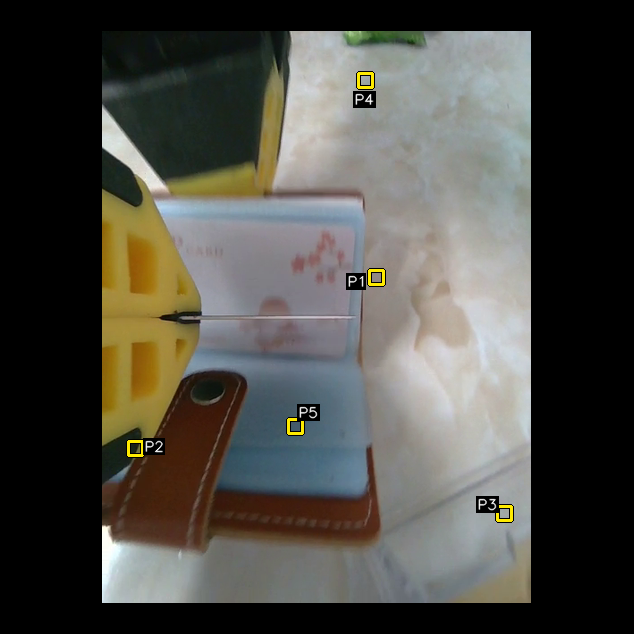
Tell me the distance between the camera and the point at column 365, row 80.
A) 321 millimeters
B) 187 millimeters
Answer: A
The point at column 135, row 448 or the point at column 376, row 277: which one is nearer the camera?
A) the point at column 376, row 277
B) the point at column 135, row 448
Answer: B
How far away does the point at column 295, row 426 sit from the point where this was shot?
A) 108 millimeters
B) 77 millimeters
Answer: A
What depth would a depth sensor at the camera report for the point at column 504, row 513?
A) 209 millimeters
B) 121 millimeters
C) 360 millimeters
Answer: B
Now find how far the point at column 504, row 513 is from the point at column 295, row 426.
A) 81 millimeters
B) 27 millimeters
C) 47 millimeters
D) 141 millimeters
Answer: A
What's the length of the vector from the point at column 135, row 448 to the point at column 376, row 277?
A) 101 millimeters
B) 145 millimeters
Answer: B
